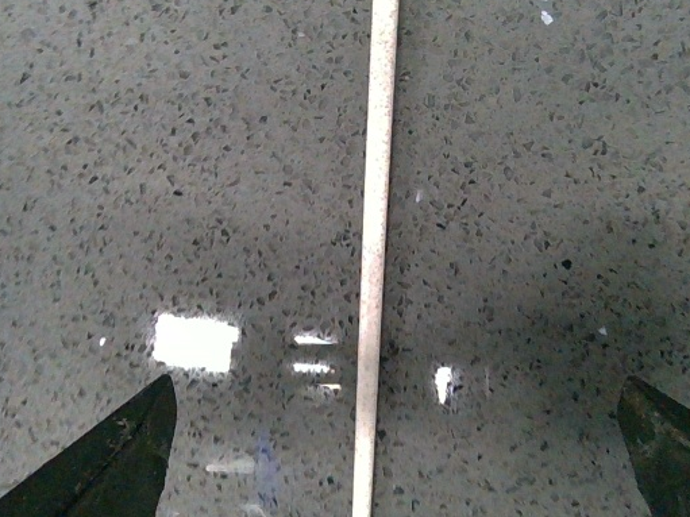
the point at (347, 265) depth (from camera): 6.0 in
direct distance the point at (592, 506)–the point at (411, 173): 4.3 in
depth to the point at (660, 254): 5.8 in
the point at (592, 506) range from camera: 6.0 in
